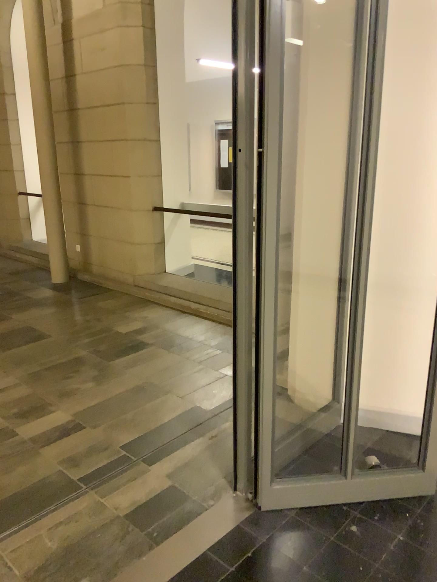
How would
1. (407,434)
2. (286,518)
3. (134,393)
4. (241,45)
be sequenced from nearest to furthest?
(241,45), (286,518), (407,434), (134,393)

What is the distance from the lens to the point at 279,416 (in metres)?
2.12

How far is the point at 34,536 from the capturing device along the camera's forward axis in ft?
6.65

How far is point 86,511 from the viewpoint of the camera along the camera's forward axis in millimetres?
2160

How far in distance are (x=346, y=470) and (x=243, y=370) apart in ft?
2.27

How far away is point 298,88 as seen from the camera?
2666 mm

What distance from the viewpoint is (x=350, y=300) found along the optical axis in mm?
1961

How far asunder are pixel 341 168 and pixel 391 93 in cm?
52

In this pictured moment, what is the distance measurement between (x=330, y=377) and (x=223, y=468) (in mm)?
797

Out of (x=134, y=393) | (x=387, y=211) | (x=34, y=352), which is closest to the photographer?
(x=387, y=211)

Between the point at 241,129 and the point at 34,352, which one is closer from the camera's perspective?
the point at 241,129

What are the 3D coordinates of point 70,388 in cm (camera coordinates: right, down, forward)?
(-100, 71, 330)

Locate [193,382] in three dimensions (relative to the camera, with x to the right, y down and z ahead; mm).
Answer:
(-169, 683, 3385)

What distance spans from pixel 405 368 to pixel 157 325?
103 inches

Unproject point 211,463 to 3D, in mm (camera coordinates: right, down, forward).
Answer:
(-30, 922, 2482)

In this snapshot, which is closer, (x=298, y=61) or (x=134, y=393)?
(x=298, y=61)

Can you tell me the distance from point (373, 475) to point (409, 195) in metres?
1.27

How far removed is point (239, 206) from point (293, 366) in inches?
27.9

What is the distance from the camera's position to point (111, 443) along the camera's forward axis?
8.76 feet

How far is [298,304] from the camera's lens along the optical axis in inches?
77.9

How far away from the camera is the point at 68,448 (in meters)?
2.63

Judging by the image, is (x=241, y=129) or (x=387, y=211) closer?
(x=241, y=129)

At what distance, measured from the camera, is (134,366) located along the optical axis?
364 cm
